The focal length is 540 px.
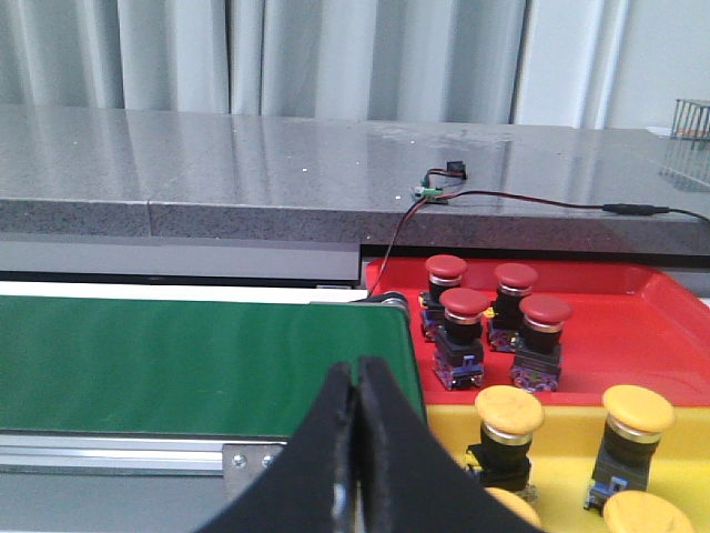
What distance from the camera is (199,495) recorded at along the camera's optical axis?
12.13 inches

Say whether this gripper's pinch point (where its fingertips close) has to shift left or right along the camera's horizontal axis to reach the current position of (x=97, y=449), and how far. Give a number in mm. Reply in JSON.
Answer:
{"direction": "left", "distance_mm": 135}

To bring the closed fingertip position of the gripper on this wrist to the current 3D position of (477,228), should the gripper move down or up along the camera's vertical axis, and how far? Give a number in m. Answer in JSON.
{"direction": "up", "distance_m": 0.059}

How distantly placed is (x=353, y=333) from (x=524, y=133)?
85.9cm

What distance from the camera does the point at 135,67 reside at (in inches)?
48.38

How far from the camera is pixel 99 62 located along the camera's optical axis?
1.211m

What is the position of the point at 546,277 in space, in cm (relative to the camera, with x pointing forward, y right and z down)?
(60.5, 21.5, 2.6)

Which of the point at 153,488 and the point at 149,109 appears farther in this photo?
the point at 149,109

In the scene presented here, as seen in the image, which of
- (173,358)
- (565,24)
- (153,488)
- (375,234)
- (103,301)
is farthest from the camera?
(565,24)

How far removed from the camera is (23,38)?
1.194 meters

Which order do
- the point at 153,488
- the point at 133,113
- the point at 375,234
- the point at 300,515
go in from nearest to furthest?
1. the point at 300,515
2. the point at 153,488
3. the point at 375,234
4. the point at 133,113

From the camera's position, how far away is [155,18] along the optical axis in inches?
47.84

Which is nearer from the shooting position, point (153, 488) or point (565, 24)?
point (153, 488)

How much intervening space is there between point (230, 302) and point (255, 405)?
0.128m

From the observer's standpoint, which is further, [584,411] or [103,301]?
[103,301]

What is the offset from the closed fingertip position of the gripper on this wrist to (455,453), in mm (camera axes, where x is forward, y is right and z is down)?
(260, 68, 105)

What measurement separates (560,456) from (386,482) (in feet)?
1.162

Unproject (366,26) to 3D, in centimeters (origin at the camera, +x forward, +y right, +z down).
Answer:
(124.0, 3.4, -51.3)

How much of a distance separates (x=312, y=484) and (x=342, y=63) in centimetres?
131.2

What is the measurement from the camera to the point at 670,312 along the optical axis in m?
0.557

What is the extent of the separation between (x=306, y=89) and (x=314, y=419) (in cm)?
130.8

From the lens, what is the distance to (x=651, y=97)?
1216 millimetres

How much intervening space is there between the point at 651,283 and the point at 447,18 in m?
0.868

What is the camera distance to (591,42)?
1184mm

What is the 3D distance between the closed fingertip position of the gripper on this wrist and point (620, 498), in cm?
19.5

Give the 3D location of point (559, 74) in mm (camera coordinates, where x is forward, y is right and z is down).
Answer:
(1222, 462, -396)

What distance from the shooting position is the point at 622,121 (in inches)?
48.78
